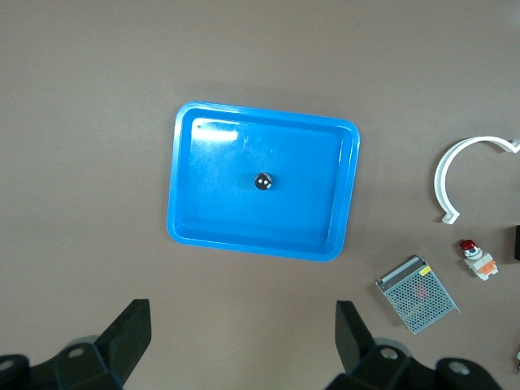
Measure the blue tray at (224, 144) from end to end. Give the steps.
Physical size ≈ 33.1 cm
Edges: (171, 170), (351, 193)
Apparent size = √((351 − 171)² + (193 − 170)²) = 181 px
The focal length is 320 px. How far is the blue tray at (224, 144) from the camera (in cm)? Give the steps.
Distance from the camera = focal length × physical size ÷ apparent size = 320 × 33.1 ÷ 181 = 58.5 cm
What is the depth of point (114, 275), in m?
0.631
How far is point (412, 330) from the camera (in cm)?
60.9
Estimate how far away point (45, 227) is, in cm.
61.8
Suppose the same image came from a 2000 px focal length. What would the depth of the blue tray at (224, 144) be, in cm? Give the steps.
Distance from the camera = focal length × physical size ÷ apparent size = 2000 × 33.1 ÷ 181 = 365.7 cm
